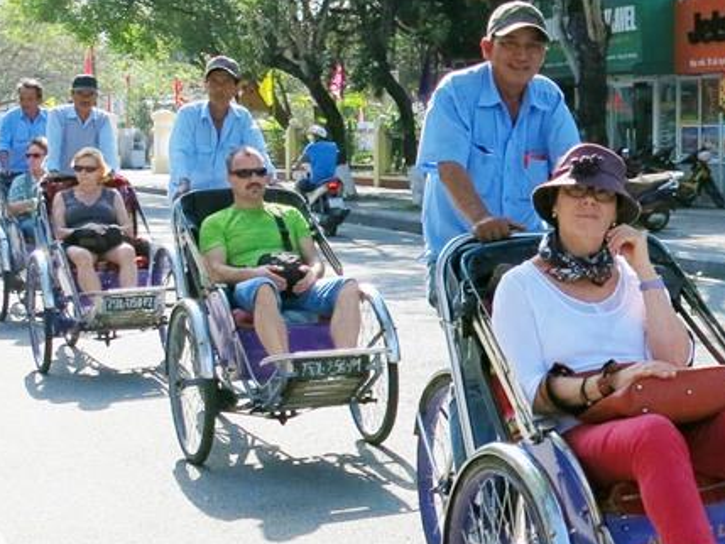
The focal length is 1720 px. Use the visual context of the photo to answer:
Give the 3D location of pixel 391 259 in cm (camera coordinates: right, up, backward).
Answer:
(35, 15, -2088)

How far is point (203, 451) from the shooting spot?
27.4ft

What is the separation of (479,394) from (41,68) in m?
64.5

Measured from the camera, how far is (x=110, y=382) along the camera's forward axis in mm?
11192

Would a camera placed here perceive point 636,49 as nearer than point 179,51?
Yes

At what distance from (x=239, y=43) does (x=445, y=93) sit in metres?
30.2

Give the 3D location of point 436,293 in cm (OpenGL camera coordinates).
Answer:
(24, -7, -563)

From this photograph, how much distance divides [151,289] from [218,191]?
1.71 metres

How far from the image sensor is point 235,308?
28.2ft

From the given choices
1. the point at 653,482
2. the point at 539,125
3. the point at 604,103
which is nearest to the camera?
the point at 653,482

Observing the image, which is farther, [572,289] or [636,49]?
[636,49]

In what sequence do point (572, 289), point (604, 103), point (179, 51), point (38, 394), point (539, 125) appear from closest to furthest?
1. point (572, 289)
2. point (539, 125)
3. point (38, 394)
4. point (604, 103)
5. point (179, 51)

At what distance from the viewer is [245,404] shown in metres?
8.38

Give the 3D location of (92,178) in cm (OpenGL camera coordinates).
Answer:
(-190, 66, -1207)

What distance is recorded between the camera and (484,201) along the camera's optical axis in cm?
626

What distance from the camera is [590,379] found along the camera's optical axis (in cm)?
466

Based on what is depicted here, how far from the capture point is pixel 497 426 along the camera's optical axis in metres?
5.23

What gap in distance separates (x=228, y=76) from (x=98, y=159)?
2206 mm

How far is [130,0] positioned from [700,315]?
32.7 m

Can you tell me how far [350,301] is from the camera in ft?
27.8

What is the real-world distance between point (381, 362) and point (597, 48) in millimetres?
17414

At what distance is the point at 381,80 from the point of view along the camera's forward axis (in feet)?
117

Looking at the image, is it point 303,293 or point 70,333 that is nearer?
point 303,293
